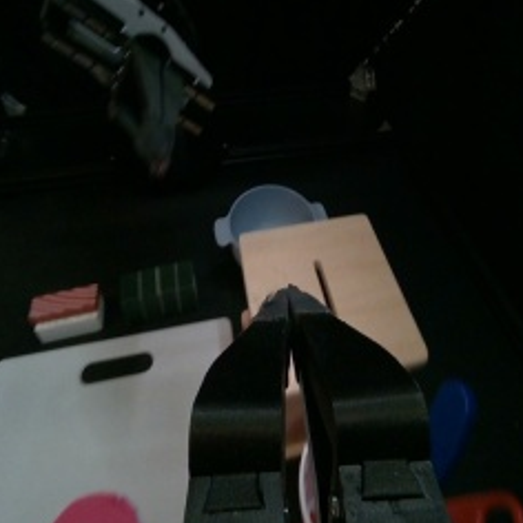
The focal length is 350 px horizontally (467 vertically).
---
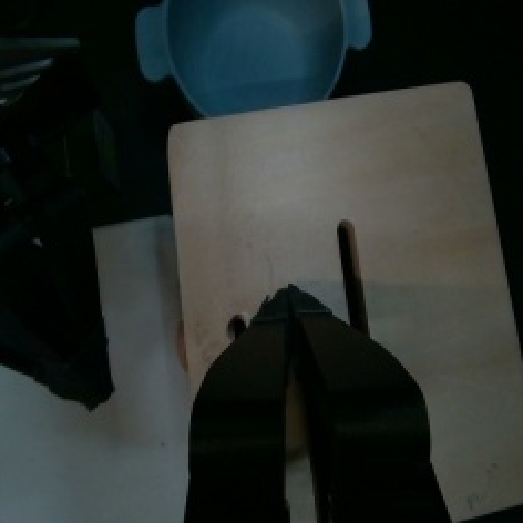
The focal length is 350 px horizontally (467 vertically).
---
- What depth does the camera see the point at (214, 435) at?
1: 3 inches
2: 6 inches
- 1
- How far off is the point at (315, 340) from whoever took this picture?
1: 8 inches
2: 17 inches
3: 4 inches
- 3
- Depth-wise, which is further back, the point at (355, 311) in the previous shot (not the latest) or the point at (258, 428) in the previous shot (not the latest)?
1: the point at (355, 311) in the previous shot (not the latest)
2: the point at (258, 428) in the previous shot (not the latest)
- 1
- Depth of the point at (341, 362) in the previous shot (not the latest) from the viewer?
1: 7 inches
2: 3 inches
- 2
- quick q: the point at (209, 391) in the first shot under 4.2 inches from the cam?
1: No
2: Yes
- 2
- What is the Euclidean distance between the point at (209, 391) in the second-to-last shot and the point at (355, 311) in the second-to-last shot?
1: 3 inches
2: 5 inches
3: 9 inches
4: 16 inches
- 3
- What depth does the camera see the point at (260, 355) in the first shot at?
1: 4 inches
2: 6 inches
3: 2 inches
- 1
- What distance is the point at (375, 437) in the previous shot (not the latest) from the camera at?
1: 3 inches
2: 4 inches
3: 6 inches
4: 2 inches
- 1
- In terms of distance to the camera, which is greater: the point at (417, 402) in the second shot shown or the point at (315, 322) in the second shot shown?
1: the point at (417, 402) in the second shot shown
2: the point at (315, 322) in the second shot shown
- 2
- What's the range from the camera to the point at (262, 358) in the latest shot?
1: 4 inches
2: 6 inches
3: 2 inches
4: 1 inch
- 1
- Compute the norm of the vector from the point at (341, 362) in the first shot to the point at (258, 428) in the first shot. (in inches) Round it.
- 1 inch
